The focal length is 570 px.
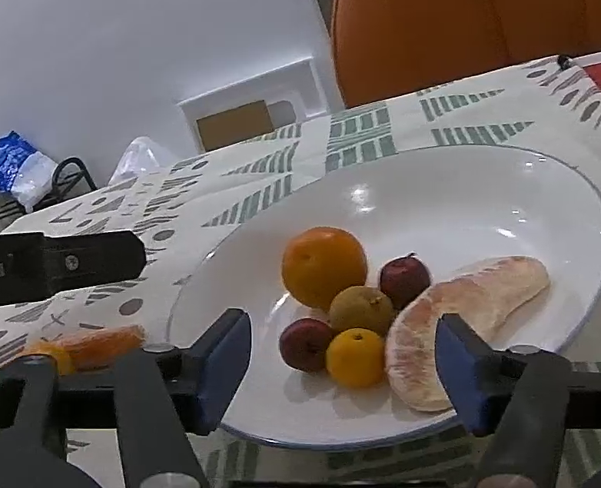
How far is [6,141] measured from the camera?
193.4 cm

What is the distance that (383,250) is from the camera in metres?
0.316

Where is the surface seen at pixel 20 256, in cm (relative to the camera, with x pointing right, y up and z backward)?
(-8.0, -0.5, -14.9)

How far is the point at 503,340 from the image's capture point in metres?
0.223

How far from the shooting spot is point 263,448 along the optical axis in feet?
0.767

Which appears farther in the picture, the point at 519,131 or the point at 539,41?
the point at 539,41

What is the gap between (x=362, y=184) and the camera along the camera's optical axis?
0.334m

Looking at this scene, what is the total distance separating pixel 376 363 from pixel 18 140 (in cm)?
211.6

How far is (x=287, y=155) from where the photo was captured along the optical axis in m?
0.504

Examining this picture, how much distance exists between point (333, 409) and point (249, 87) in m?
1.644

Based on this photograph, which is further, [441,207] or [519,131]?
[519,131]

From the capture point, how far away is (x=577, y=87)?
38.3 centimetres

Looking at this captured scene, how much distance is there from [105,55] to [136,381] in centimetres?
194.1

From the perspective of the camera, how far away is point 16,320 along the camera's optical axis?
41.3 cm

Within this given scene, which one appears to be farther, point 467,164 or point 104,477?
point 467,164

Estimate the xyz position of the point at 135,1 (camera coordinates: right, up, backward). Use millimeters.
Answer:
(-547, 773, -1689)

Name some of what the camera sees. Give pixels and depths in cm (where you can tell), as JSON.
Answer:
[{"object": "peeled pomelo segment", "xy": [466, 305]}, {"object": "carrot", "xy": [101, 345]}, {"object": "white plate", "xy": [570, 201], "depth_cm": 24.3}, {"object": "brownish fruit", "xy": [360, 310], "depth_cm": 25.4}]

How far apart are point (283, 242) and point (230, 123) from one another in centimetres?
155.7
